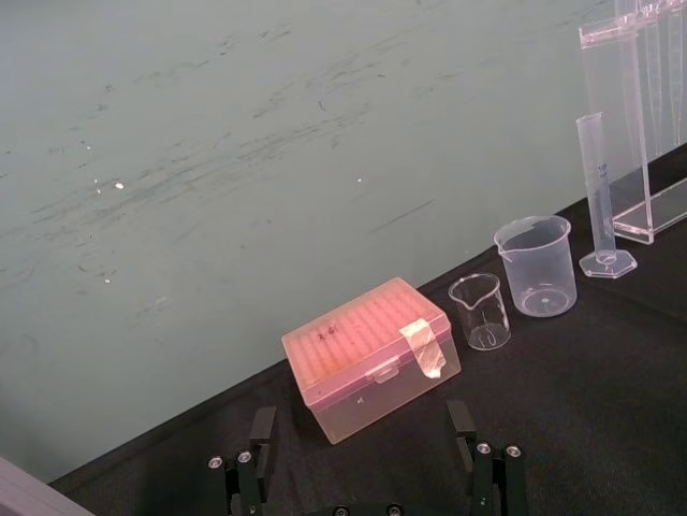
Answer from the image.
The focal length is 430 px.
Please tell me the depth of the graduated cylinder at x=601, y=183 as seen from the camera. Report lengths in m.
0.324 metres

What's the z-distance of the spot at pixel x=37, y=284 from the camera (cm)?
58.2 centimetres

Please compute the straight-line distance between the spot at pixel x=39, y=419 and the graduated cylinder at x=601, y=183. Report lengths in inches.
31.5 inches

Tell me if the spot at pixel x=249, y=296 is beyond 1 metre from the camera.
No

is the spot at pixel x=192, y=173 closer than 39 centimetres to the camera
No

